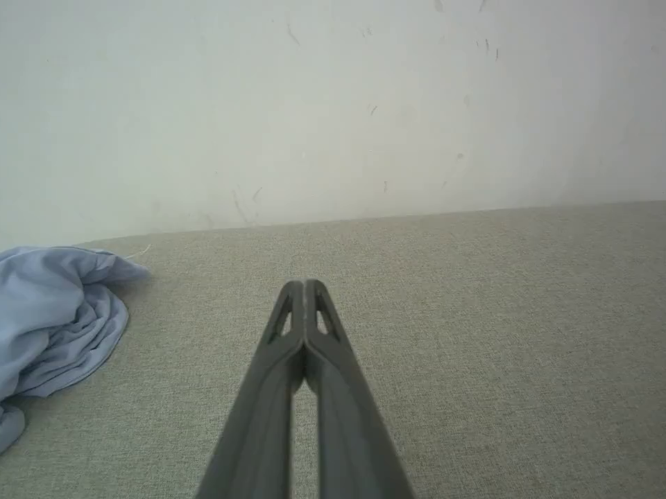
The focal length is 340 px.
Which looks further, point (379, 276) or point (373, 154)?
point (373, 154)

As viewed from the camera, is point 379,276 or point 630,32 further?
point 630,32

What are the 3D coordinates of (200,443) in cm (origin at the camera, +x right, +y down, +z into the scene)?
(-8.7, 12.7, 21.9)

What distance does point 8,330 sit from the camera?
215mm

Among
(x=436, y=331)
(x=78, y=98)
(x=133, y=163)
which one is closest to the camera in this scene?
(x=436, y=331)

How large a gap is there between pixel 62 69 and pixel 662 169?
1.025m

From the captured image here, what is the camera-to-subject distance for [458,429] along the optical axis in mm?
225

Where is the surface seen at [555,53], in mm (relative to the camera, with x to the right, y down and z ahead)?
(329, -292, 501)

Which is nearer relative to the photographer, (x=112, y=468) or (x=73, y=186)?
(x=112, y=468)

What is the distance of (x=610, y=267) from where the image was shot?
14.32 inches

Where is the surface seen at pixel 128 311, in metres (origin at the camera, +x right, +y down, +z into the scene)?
(-0.200, 0.061, 0.322)

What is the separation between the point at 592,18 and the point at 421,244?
43.1cm

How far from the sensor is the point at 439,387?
0.247m

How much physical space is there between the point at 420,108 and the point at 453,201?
0.187 meters

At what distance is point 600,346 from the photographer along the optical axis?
10.81 inches

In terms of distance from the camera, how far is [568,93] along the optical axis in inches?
21.24

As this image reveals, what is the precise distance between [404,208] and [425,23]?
0.965 ft

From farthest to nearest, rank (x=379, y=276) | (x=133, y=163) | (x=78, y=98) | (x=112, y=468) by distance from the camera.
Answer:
1. (x=133, y=163)
2. (x=78, y=98)
3. (x=379, y=276)
4. (x=112, y=468)

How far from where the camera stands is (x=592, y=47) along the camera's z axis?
50.1 centimetres

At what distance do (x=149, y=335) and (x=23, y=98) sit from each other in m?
0.452

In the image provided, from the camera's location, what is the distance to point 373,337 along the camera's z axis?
11.12 inches

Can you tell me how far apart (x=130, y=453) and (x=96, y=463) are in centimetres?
2.2

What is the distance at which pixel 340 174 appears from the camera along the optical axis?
58.4cm
